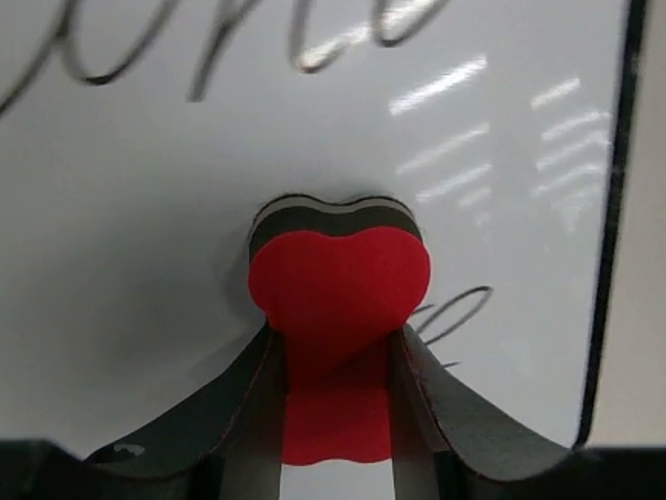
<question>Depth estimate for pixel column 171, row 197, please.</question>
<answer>About 0.125 metres.</answer>
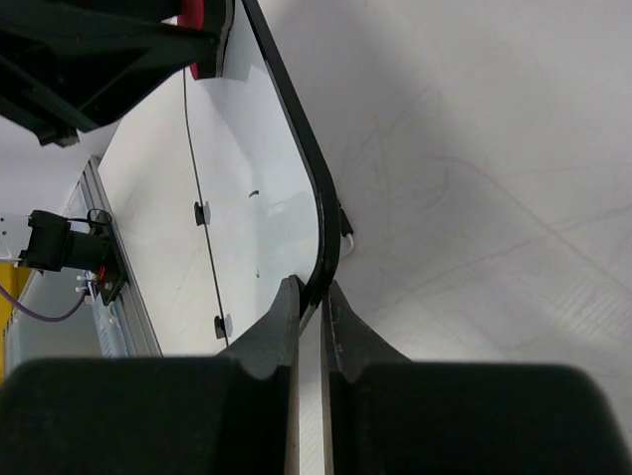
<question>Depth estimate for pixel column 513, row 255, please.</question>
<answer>About 0.254 metres.</answer>
